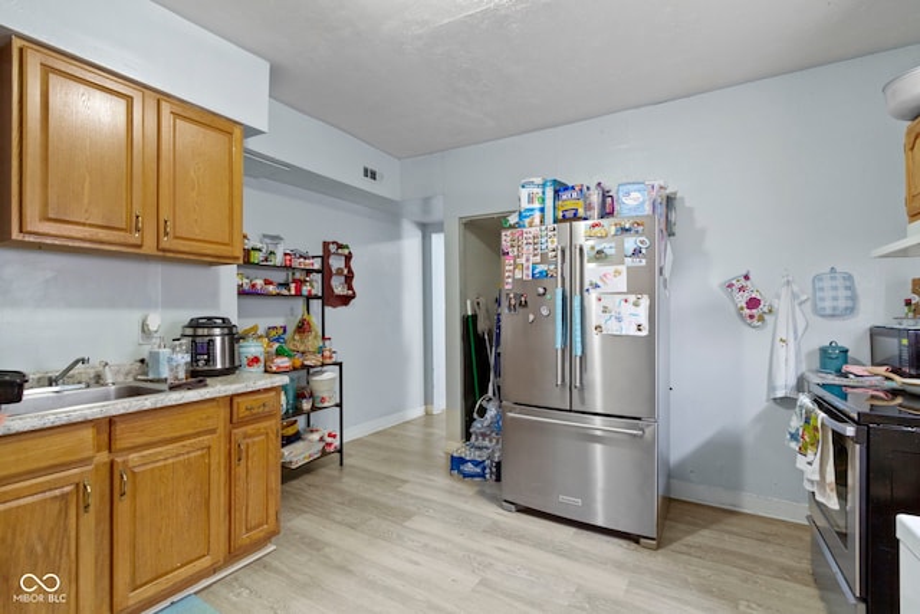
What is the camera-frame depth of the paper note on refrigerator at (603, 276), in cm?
244.3
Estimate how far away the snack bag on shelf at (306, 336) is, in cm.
346.5
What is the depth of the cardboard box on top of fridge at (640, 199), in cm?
244.7
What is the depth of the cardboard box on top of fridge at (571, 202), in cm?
265.4
